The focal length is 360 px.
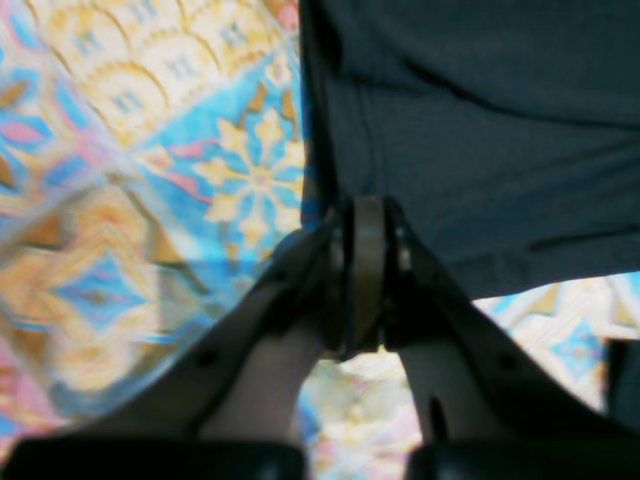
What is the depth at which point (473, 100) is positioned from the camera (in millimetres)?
179

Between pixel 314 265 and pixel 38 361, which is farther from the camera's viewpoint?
pixel 38 361

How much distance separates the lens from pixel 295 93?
0.177 m

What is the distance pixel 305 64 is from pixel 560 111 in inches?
5.29

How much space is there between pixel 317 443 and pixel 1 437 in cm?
14.0

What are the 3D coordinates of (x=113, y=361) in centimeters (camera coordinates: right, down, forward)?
(-9.3, 5.5, 17.7)

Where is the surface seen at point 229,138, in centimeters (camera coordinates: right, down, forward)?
(-4.1, -4.8, 17.7)

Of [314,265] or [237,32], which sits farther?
[237,32]

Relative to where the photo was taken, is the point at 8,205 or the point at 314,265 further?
the point at 8,205

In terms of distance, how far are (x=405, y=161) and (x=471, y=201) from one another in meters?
0.039

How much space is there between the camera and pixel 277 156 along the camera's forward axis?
0.177 m

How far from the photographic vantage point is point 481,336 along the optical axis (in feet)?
0.209

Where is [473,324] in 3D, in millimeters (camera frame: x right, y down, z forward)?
(29, 16, 66)

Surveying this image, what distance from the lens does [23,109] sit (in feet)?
0.571

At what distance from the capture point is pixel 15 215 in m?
0.175

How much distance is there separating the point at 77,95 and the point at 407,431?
0.222 meters

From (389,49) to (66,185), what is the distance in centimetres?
16.1

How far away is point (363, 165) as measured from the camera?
0.176m

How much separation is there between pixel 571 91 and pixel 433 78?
7.7cm

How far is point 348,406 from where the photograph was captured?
180 mm

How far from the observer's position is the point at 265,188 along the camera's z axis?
0.177 meters
